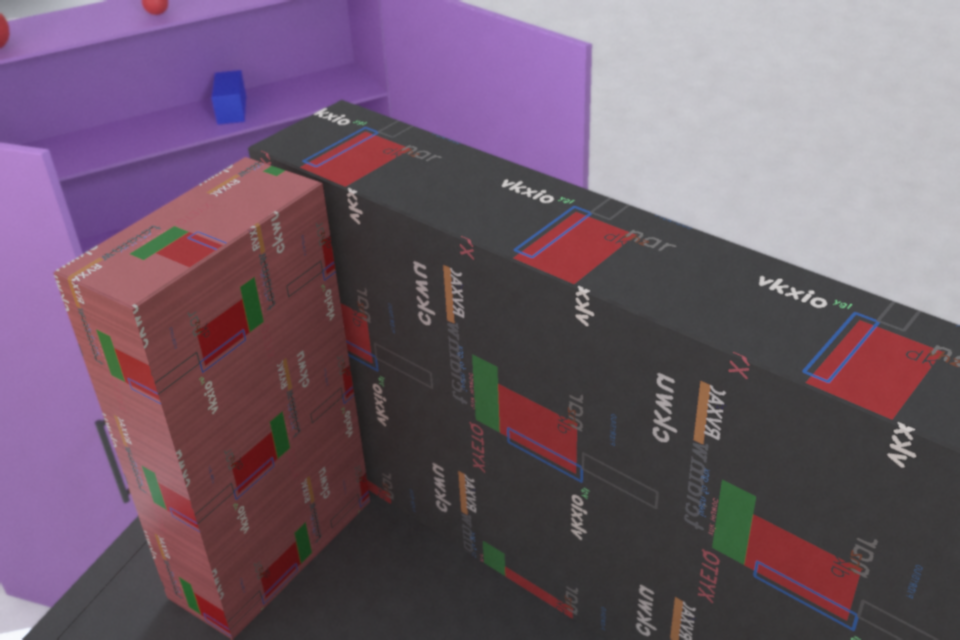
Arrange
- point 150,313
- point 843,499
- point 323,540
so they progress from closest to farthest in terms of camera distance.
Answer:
1. point 843,499
2. point 150,313
3. point 323,540

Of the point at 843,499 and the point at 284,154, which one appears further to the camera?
the point at 284,154

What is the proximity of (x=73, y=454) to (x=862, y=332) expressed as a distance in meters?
1.558

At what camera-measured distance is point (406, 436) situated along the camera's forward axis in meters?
0.450

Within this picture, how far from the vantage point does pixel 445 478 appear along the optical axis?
1.466 feet

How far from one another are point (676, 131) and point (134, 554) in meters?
3.136

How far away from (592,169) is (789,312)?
9.756 feet

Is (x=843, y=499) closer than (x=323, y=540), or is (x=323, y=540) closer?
(x=843, y=499)

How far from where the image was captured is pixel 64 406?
1.586 m

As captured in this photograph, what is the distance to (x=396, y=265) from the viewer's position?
1.286ft

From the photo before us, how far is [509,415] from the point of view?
0.393 meters

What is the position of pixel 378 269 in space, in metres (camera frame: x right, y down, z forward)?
(-0.039, -0.019, 0.401)

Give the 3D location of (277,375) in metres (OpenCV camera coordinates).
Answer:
(-0.078, 0.021, 0.403)

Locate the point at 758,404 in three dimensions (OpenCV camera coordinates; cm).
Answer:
(8.2, 2.5, 30.8)

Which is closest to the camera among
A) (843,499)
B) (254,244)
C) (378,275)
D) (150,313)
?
(843,499)

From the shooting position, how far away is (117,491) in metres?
1.679

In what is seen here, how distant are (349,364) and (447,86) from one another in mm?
1351

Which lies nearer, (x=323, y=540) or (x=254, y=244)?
(x=254, y=244)

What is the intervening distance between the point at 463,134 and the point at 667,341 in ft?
4.846

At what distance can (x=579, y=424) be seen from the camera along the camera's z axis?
0.368 meters

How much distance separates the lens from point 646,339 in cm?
32.5

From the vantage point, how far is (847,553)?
314mm

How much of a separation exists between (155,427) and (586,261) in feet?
0.527
